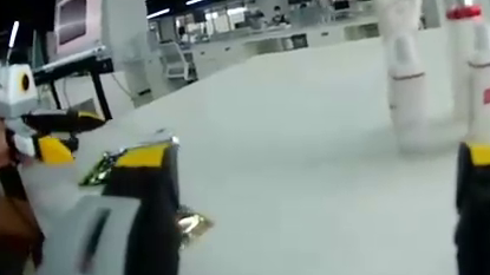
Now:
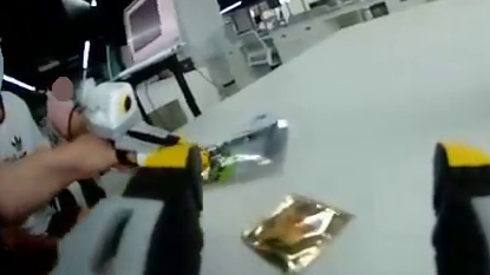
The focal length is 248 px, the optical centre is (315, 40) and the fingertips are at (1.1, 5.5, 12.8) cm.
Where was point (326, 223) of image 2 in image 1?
[192, 226]
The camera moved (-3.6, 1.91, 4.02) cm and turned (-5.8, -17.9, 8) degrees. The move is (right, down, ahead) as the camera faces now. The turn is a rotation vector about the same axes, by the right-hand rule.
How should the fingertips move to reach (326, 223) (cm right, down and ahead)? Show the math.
In image 1: (192, 226)
Lens distortion: too large to triangulate
Depth ≈ 13.4 cm
Right of the camera ≈ 0.8 cm
Down from the camera ≈ 12.4 cm
Offset = (right, down, depth) - fingertips = (0.8, 12.4, 13.4) - (1.1, 5.5, 12.8) = (-0.3, 6.9, 0.6) cm
Between the fingers? no
